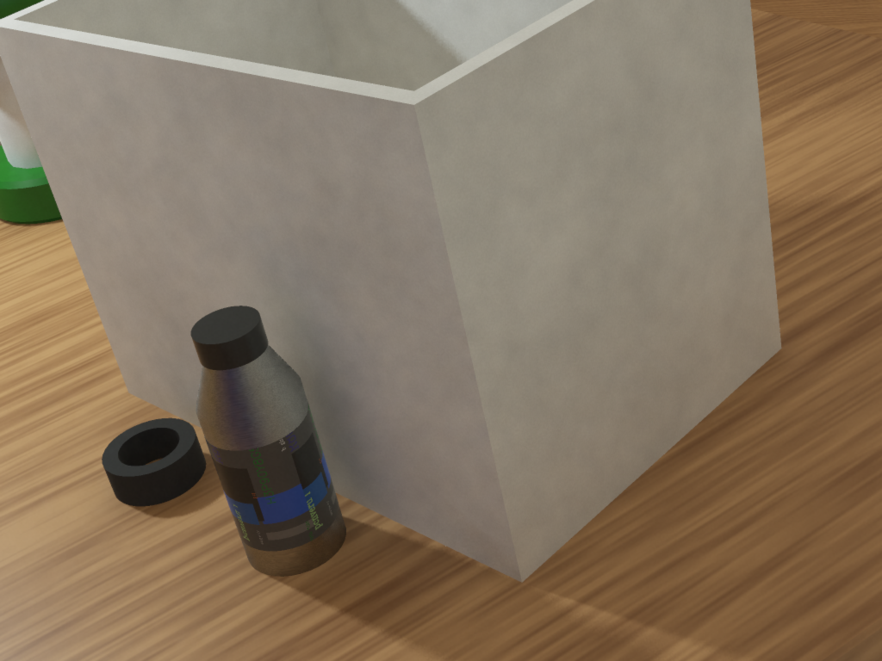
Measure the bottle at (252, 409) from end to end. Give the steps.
Real span ≈ 12.5 cm
Opposite edges: (219, 309), (306, 570)
Span in the image = √((306 − 219)² + (570 − 309)²) = 275 px
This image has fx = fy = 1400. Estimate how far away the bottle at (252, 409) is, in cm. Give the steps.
Depth = focal length × real span ÷ span in the image = 1400 × 12.5 ÷ 275 = 63.6 cm
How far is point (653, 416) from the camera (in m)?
0.635
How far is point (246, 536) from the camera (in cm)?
62.4
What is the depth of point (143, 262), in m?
0.696
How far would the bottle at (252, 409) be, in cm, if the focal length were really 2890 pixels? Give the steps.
Depth = focal length × real span ÷ span in the image = 2890 × 12.5 ÷ 275 = 131.4 cm
